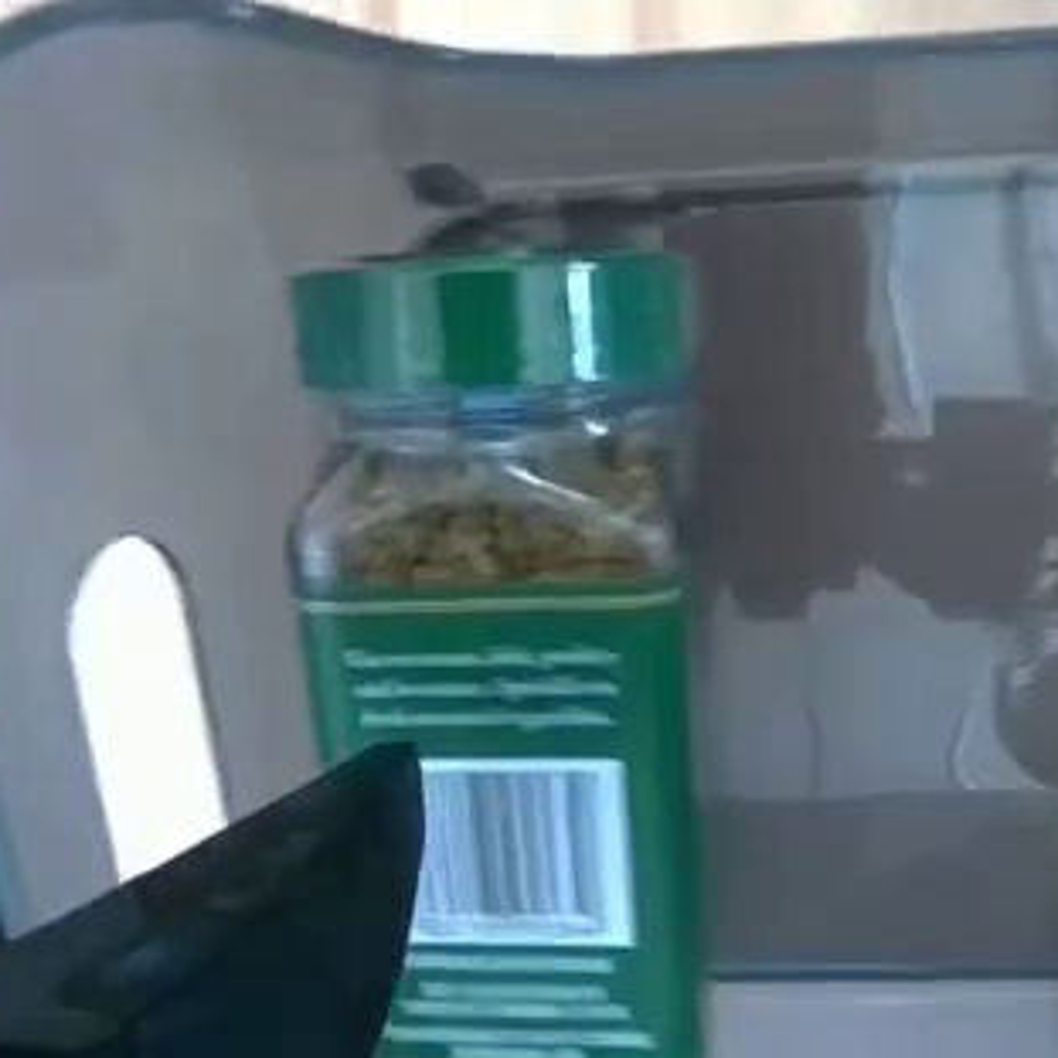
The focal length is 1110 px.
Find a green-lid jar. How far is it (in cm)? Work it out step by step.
Location: (494, 695)
Endpoints: (310, 691), (684, 683)
Span in the image = sqrt((684 - 310)^2 + (691 - 683)^2) = 374 px
True span: about 4.1 cm
Depth = focal length * true span / span in the image = 1110 * 4.1 / 374 = 12.2 cm
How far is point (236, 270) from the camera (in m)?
0.15
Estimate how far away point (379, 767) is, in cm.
9.6
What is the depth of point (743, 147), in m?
0.14
